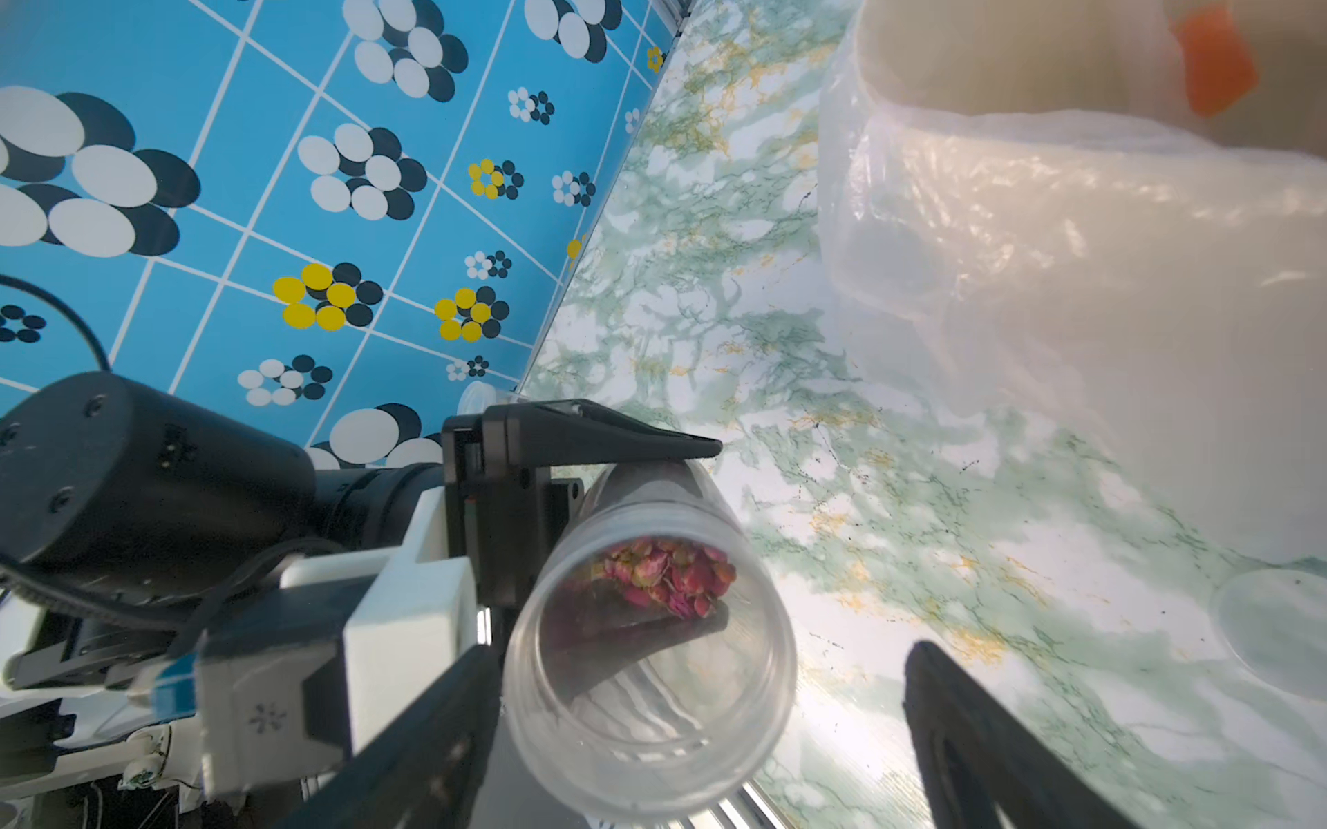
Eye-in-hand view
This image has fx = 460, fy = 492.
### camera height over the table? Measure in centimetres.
Approx. 38.2 cm.

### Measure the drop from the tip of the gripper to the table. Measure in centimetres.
Approx. 29.3 cm.

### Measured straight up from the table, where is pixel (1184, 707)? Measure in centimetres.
Approx. 0.0 cm.

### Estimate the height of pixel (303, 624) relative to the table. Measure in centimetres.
Approx. 33.9 cm.

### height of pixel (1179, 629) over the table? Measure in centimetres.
Approx. 0.0 cm.

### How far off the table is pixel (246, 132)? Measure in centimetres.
Approx. 32.5 cm.

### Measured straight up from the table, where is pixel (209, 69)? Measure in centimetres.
Approx. 36.1 cm.

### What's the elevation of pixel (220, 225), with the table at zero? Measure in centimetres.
Approx. 31.5 cm.

